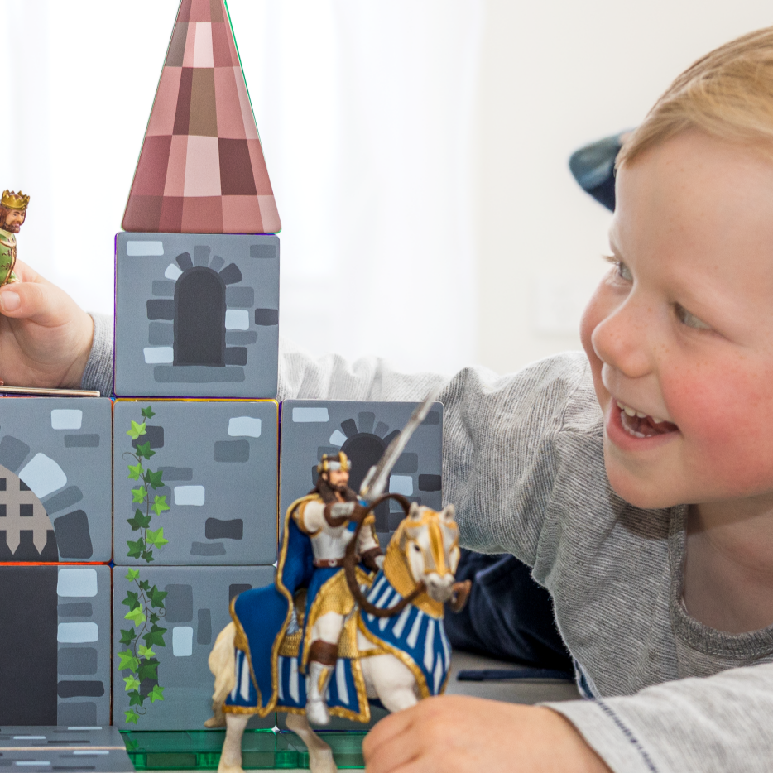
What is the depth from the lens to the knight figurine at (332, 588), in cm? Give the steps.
Edges: (344, 453), (316, 725)
Actual size across the line of sight ≈ 14.9 cm
Apparent size = √((344 − 316)² + (725 − 453)²) = 273 px
Focal length ≈ 1160 px
Distance from the camera = focal length × actual size / apparent size = 1160 × 14.9 / 273 = 63.3 cm
